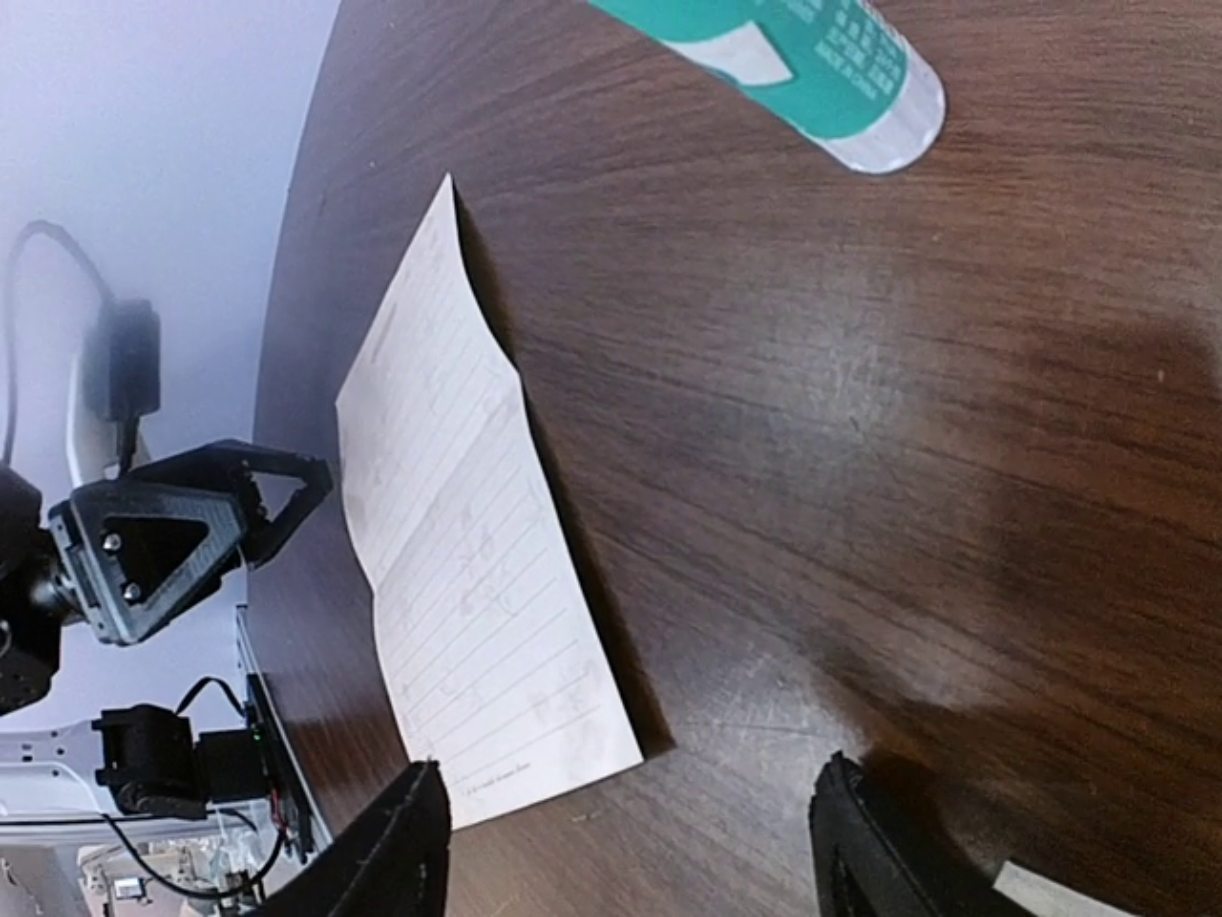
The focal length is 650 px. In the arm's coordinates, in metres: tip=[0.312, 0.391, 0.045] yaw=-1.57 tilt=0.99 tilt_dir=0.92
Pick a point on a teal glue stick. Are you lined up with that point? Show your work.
Teal glue stick: pixel (821, 62)
Spot straight below the gripper: (750, 757)
Error right in the image: about 0.044 m
Error up in the image: about 0.100 m
Image right, in the arm's axes = (cos(yaw), sin(yaw)) = (cos(-1.57), sin(-1.57)) = (0.001, -1.000)
Image up, in the arm's axes = (-sin(yaw), cos(yaw)) = (1.000, 0.001)
Move = error right * image right + error up * image up = 0.044 * (0.001, -1.000) + 0.100 * (1.000, 0.001) = (0.100, -0.044) m
Target = tip + move = (0.312, 0.391) + (0.100, -0.044) = (0.412, 0.347) m
Length of the move = sqrt(0.100^2 + (-0.044)^2) = 0.109 m
Lined up (within 0.02 m)? 0.109 >= 0.02, so no
